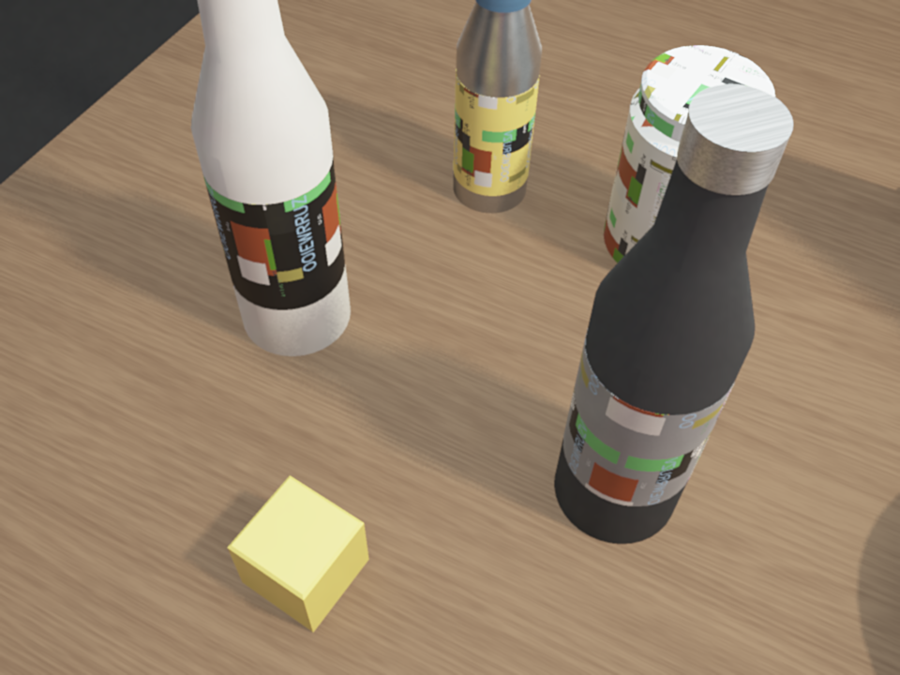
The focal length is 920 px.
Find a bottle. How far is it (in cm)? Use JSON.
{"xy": [671, 324], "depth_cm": 31.3}
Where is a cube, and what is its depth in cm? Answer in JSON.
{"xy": [300, 552], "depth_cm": 38.6}
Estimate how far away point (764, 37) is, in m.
0.677
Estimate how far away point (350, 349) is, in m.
0.501
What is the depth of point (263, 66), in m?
0.366
